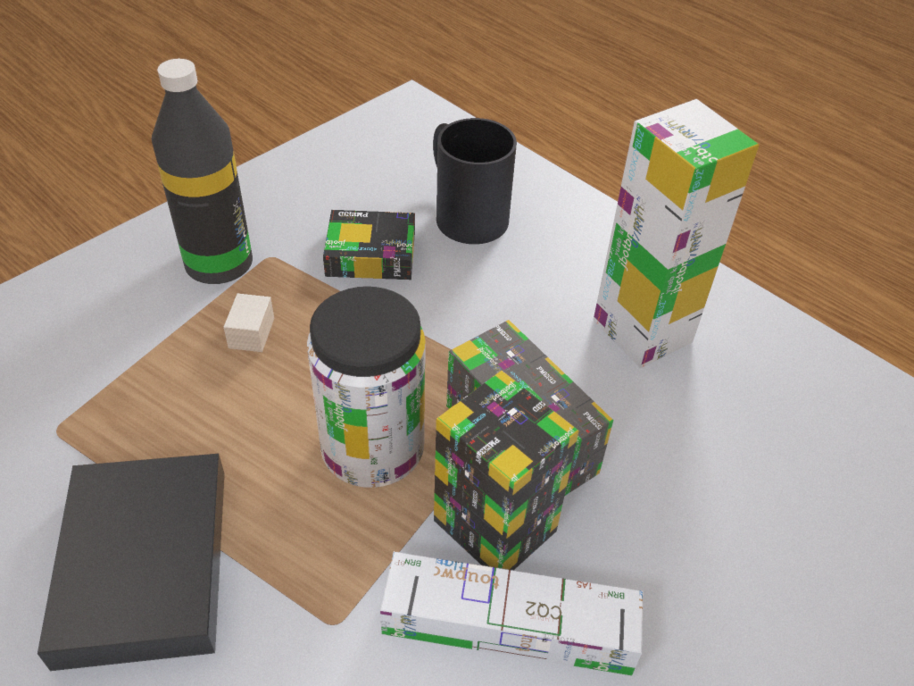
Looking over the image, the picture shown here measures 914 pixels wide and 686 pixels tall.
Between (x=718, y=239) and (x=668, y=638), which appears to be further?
(x=718, y=239)

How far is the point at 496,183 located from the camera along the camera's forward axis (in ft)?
2.904

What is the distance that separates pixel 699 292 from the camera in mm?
792

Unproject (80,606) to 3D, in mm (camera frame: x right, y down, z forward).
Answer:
(-260, 182, 623)

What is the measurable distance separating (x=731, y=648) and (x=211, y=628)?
37.1cm

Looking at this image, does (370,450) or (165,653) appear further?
(370,450)

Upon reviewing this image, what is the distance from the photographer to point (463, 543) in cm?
69.2

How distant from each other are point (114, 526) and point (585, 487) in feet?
1.202

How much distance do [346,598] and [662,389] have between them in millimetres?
339

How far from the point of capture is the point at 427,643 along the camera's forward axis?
64.6 cm

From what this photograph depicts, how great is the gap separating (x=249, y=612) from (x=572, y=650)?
0.235 m

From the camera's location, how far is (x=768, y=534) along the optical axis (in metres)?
0.715

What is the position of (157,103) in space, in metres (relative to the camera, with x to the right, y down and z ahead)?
(-0.790, -0.632, 2.373)

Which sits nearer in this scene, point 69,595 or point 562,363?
point 69,595

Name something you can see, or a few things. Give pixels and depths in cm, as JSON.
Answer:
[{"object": "box", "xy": [136, 564], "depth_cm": 64.6}, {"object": "jar", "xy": [369, 385], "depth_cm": 63.1}]

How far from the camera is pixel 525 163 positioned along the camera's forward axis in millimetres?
1034

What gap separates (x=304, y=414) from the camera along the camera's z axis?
2.555ft

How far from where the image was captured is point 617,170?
2.243m
